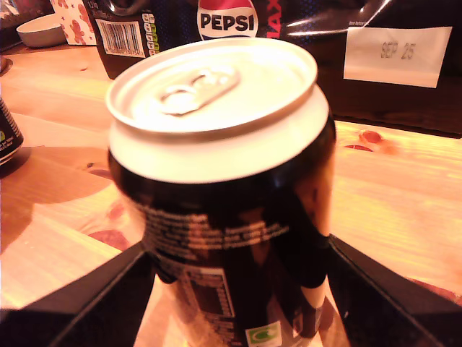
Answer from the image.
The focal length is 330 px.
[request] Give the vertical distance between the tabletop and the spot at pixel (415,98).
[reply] 26 millimetres
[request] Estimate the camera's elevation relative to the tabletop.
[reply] 144 millimetres
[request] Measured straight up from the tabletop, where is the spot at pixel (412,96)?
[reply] 27 millimetres
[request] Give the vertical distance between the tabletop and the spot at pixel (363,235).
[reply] 0 millimetres
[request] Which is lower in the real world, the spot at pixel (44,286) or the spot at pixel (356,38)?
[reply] the spot at pixel (44,286)
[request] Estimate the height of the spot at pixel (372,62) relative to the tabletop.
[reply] 49 millimetres
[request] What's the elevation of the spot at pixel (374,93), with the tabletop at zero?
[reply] 27 millimetres
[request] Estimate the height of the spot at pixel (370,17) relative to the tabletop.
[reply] 76 millimetres
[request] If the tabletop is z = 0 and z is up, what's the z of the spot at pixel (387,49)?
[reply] 57 millimetres
